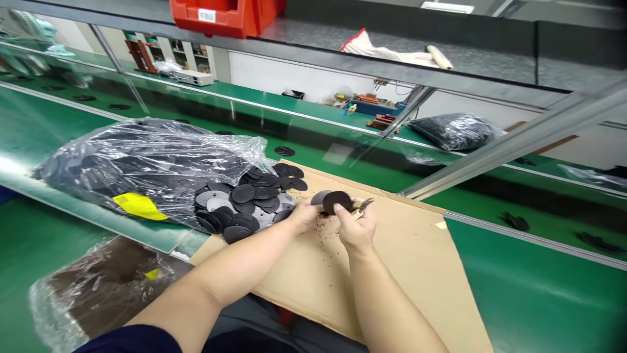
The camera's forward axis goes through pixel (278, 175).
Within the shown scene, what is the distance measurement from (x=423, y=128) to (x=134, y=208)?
4.823 feet

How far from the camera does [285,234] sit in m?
0.31

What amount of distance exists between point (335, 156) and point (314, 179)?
3.922 feet

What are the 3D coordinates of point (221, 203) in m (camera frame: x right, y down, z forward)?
(-0.134, 0.087, 0.363)

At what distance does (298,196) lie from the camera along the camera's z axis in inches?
18.12

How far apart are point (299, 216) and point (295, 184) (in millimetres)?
167

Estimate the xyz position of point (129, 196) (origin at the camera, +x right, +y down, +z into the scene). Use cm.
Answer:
(-27.3, 5.0, 28.0)

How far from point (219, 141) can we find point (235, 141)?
1.49 inches

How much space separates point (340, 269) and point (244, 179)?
0.35 metres

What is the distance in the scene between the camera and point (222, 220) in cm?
33.1

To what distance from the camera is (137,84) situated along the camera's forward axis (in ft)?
4.07

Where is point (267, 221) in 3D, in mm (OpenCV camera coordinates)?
(-27, 147, 371)

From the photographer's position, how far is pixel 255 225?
1.156ft

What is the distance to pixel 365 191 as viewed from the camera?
0.51 meters

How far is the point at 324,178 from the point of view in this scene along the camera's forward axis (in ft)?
1.74

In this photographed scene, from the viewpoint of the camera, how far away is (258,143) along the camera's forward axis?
15.40 inches

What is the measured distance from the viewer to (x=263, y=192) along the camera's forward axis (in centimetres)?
39.1
